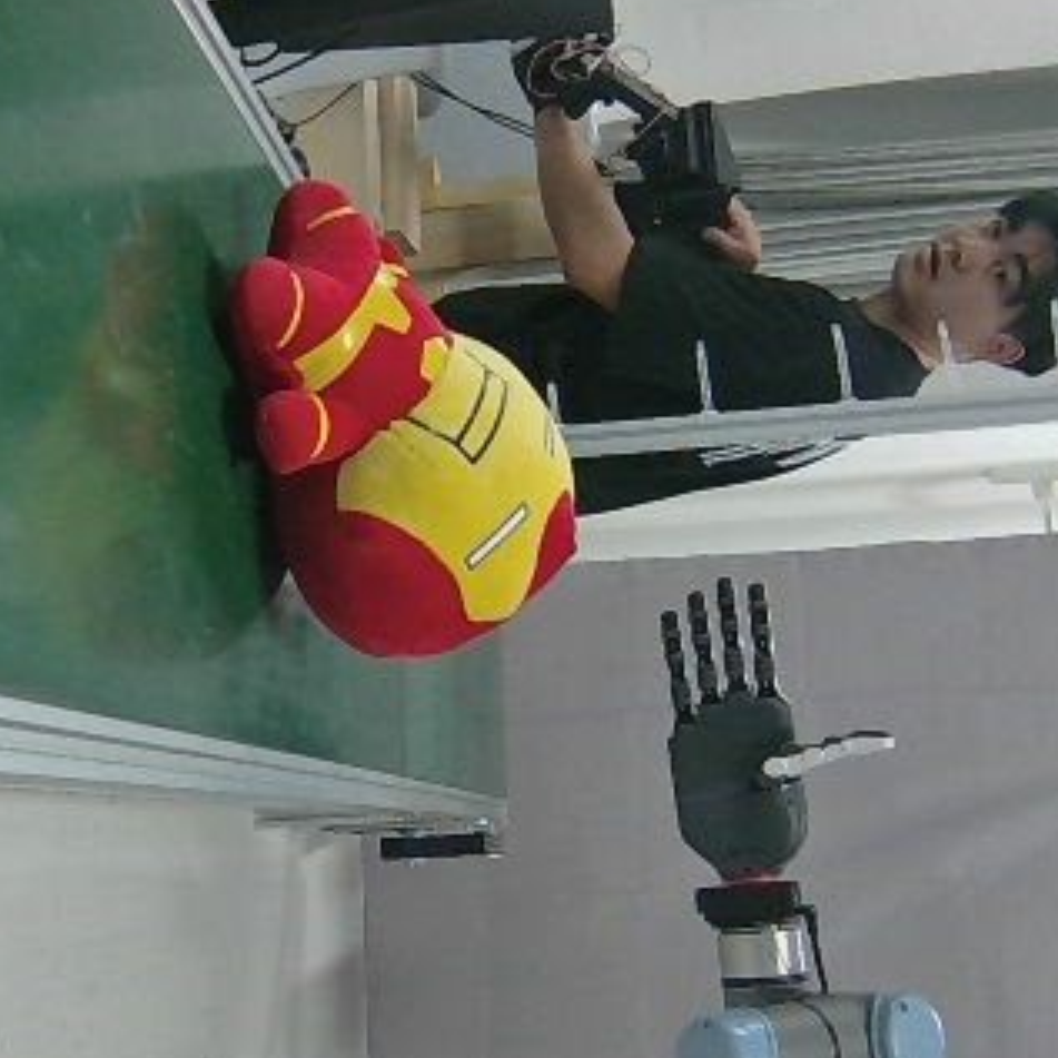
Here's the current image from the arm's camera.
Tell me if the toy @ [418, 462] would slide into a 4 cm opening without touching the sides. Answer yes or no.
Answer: no
